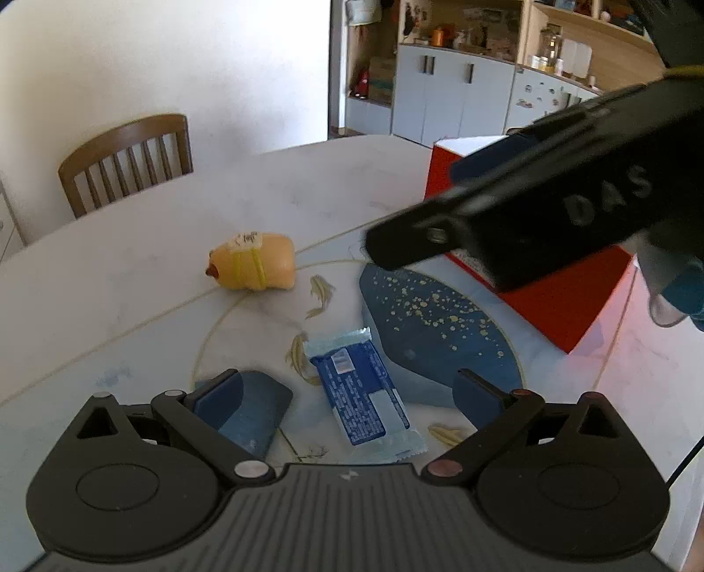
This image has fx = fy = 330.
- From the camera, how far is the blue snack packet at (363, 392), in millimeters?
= 199
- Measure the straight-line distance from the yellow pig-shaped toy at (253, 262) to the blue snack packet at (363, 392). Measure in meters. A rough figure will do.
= 0.13
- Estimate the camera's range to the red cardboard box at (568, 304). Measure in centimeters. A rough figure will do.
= 23
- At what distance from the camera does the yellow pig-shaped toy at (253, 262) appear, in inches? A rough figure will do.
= 10
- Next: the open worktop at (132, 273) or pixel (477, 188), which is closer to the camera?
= pixel (477, 188)
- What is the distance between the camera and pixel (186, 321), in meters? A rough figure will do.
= 0.25
